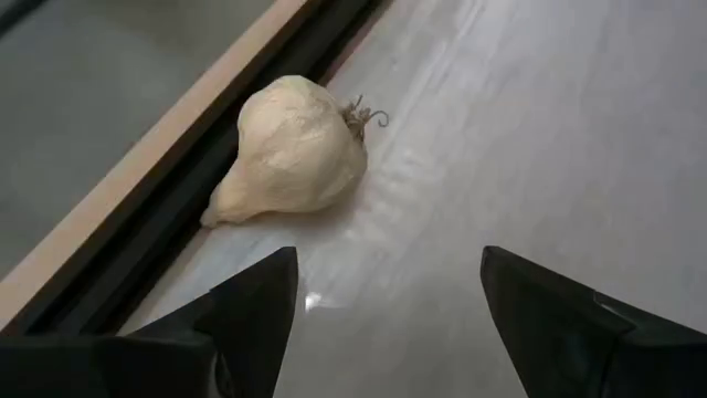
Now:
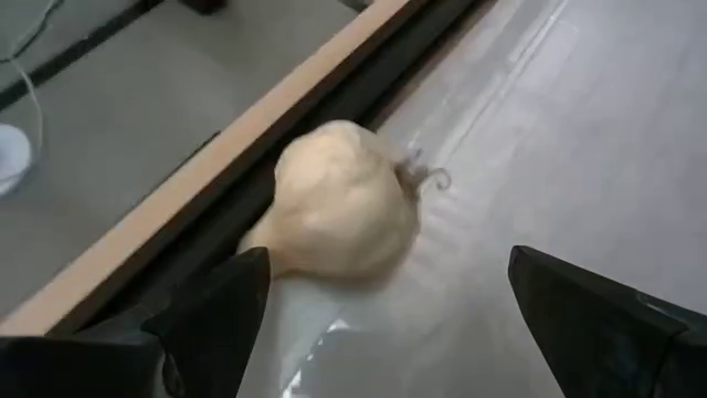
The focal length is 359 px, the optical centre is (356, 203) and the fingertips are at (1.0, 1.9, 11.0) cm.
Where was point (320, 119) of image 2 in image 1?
[271, 80]
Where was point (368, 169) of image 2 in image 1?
[318, 115]
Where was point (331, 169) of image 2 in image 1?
[287, 117]
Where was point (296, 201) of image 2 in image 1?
[258, 149]
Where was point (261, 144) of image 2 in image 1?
[218, 106]
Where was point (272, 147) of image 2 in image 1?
[226, 110]
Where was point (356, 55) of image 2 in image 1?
[297, 18]
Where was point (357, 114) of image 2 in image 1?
[304, 72]
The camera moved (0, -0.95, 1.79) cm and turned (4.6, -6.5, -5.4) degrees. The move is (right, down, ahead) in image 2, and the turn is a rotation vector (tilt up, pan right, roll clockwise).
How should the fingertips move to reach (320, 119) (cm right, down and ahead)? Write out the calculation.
In image 1: (271, 80)
Lens distortion: small, but the point shifts too little to triangulate reliably
Depth by eye ≈ 13.7 cm
Right of the camera = (x - centre x) * depth / focal length = (320 - 356) * 13.7 / 359 = -1.4 cm
Down from the camera = (y - centre y) * depth / focal length = (119 - 203) * 13.7 / 359 = -3.2 cm
Offset = (right, down, depth) - fingertips = (-1.4, -3.2, 13.7) - (1.0, 1.9, 11.0) = (-2.4, -5.1, 2.7) cm
Between the fingers? no
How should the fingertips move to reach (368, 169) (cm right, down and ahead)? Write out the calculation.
In image 1: (318, 115)
Lens distortion: small
Corrected for the turn = (318, 115) rotated by (-4.6, 6.5, 5.4) degrees = (366, 144)
Disparity in y = 144 - 169 = -25 px
Pixels from centre = 144 - 203 = -59 px
Depth = (focal length * move down - pixels from centre * move ahead) / disparity = (359 * (-0.95) - (-59) * 1.79) / (-25) = (-341.05 - (-105.61)) / (-25) = -235.44 / (-25) = 9.4 cm
Right of the camera = (x - centre x) * depth / focal length = (368 - 356) * 9.4 / 359 = 0.3 cm
Down from the camera = (y - centre y) * depth / focal length = (169 - 203) * 9.4 / 359 = -0.9 cm
Offset = (right, down, depth) - fingertips = (0.3, -0.9, 9.4) - (1.0, 1.9, 11.0) = (-0.7, -2.8, -1.6) cm
Between the fingers? no
